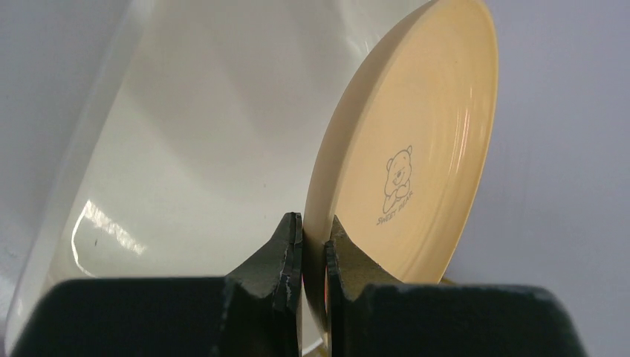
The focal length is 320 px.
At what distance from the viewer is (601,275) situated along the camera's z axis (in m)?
0.491

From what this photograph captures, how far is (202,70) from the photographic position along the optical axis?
0.797 ft

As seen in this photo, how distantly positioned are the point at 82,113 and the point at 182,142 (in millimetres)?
65

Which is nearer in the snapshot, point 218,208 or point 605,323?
point 218,208

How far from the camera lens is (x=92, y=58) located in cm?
19.4

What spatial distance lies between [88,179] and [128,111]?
0.170ft

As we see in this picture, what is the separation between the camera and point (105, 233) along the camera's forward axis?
22.4cm

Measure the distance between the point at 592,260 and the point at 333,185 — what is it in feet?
1.872

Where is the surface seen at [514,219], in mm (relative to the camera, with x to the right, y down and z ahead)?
(322, 60, 529)

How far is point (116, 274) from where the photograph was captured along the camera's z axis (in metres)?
0.237

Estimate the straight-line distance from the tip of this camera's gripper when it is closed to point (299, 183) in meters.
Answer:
0.201

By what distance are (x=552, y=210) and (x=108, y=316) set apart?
0.574 metres

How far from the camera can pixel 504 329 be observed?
0.098 feet

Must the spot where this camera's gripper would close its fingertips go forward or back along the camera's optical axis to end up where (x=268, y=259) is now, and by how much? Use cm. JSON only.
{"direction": "back", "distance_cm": 5.9}

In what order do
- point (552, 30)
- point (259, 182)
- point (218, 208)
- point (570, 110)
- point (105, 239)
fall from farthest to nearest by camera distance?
point (570, 110), point (552, 30), point (259, 182), point (218, 208), point (105, 239)

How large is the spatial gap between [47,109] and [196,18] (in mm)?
112

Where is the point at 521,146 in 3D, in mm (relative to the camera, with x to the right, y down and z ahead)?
(276, -50, 439)

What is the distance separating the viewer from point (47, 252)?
20.3cm

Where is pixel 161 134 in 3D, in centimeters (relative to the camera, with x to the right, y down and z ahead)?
(-11.6, -3.5, 23.4)

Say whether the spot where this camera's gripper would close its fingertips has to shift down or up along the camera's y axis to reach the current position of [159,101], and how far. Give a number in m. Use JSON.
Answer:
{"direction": "up", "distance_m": 0.076}

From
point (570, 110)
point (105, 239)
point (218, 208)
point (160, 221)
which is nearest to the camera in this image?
point (105, 239)

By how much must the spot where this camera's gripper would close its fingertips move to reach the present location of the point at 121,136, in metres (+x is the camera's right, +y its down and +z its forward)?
(-0.133, -0.050, 0.066)

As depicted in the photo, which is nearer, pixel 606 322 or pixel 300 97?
pixel 300 97

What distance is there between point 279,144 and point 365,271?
24.6cm

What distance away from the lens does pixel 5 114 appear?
0.572ft

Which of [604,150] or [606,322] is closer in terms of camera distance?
[604,150]

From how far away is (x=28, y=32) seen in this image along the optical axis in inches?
6.81
